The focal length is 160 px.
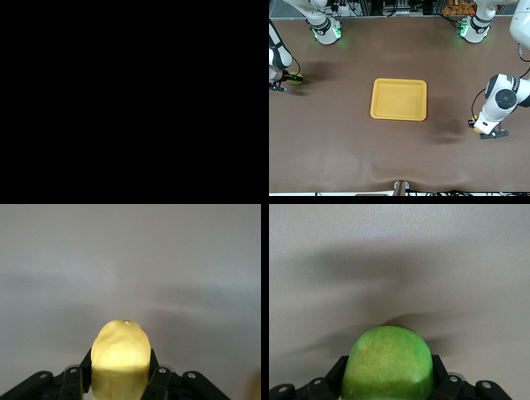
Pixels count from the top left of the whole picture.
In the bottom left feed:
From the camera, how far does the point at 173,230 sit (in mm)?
252

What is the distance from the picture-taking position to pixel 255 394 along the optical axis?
0.262m

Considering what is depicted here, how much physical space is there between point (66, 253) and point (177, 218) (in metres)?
0.194

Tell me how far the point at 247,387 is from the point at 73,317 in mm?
320

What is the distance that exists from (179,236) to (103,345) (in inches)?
8.41

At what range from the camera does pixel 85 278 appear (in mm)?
276

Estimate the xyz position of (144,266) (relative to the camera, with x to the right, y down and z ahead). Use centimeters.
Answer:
(2.1, -6.2, 26.3)

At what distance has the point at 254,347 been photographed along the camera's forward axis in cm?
25.6

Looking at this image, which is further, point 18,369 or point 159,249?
point 18,369

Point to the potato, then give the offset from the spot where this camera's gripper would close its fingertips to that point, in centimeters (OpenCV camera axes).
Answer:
[120,361], offset (0.2, -1.9, -4.7)

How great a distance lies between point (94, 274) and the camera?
0.273 m

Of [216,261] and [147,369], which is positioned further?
[216,261]

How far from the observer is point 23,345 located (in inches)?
11.86

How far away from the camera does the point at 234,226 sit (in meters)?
0.242

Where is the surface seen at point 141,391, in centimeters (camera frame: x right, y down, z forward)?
(0.8, 6.7, 12.1)

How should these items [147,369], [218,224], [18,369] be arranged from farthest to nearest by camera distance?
[18,369], [218,224], [147,369]

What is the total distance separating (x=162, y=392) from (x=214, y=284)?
0.719 feet

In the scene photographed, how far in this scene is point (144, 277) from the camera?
265 millimetres
